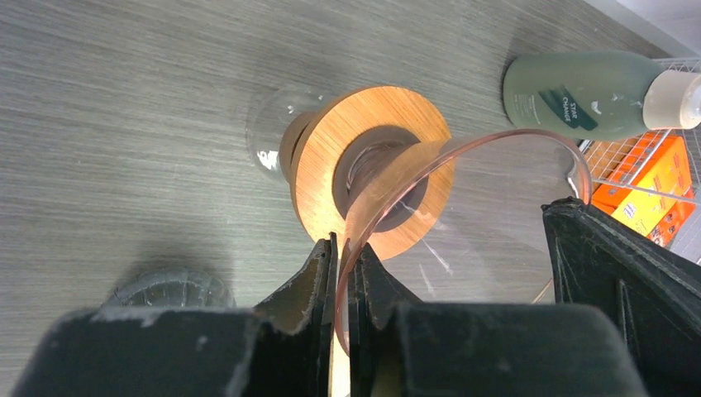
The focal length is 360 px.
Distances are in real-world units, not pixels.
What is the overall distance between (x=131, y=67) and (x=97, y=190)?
0.10 m

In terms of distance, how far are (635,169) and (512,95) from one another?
249mm

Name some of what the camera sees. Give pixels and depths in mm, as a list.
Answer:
- dripper (331, 157): 174 mm

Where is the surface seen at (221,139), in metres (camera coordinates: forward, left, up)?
(0.293, 0.106, 0.049)

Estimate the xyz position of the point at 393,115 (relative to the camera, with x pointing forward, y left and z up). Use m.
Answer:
(0.180, -0.022, 0.042)

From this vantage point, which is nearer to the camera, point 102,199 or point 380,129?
point 380,129

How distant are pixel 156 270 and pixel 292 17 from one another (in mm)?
236

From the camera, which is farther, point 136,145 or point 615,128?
point 615,128

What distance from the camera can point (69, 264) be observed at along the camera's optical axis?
0.27m

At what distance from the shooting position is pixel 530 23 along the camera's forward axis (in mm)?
387

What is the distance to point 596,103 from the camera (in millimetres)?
309

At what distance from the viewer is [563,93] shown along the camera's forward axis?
1.089 ft

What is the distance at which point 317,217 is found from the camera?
0.18m

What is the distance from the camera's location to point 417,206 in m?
0.17

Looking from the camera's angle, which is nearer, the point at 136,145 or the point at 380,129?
the point at 380,129

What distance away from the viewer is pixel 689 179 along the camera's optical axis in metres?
0.53

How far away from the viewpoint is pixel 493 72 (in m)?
0.39

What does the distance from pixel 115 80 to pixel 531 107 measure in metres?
0.37
